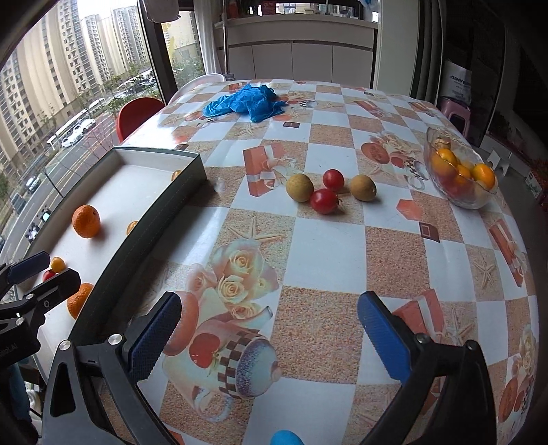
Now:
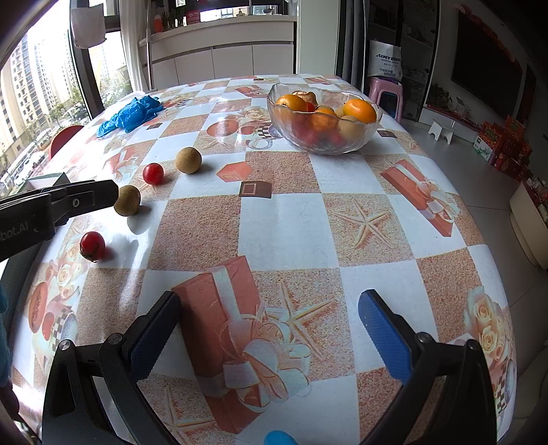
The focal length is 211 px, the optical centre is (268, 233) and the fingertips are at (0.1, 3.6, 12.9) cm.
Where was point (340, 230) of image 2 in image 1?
[475, 275]
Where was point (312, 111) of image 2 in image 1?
[457, 167]
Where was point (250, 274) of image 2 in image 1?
[438, 303]
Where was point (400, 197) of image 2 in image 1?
[500, 252]
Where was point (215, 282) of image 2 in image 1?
[420, 308]
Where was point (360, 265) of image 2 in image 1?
[483, 301]
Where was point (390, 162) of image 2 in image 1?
[493, 220]
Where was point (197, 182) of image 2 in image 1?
[383, 213]
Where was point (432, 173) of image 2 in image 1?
[515, 233]
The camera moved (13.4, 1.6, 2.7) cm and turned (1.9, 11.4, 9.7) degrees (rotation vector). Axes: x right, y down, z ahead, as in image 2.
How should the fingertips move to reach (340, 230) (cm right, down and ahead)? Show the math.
In image 1: (475, 275)
Lens distortion: too large to triangulate
Depth by eye ≈ 14.3 cm
Right of the camera ≈ 5.1 cm
Down from the camera ≈ -0.3 cm
From the fingertips = (right, down, depth) − fingertips = (5.1, -0.3, 14.3) − (0.1, 3.6, 12.9) = (5.0, -3.9, 1.4) cm
Would closing now pinch that exact spot? no
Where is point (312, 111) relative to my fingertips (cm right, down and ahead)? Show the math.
In image 1: (457, 167)
Lens distortion: too large to triangulate
Depth by eye ≈ 19.6 cm
Right of the camera ≈ 4.7 cm
Down from the camera ≈ -13.2 cm
From the fingertips = (right, down, depth) − fingertips = (4.7, -13.2, 19.6) − (0.1, 3.6, 12.9) = (4.6, -16.8, 6.7) cm
Would closing now pinch that exact spot? no
